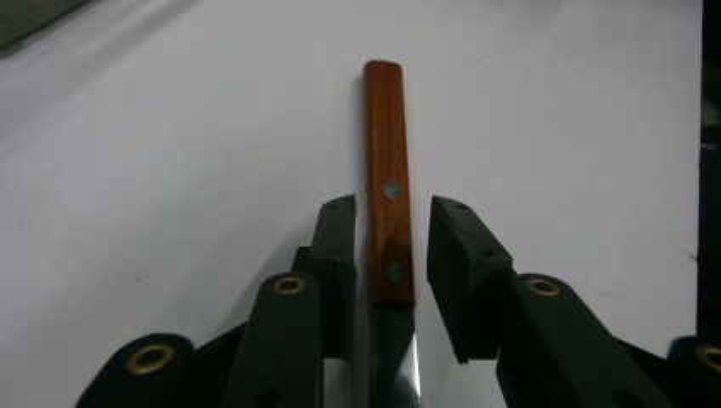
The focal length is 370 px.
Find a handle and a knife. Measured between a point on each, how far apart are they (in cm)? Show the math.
Handle: pixel (386, 160), depth ≈ 11.1 cm
Knife: pixel (393, 354), depth ≈ 8.5 cm
Difference across the image ≈ 4.8 cm
Depth difference = 11.1 − 8.5 = 2.6 cm
Distance = √(difference across the image² + depth difference²) = √(4.8² + 2.6²) = 5.5 cm
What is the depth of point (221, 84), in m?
0.145
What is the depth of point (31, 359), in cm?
9.5
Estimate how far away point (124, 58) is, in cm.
14.4
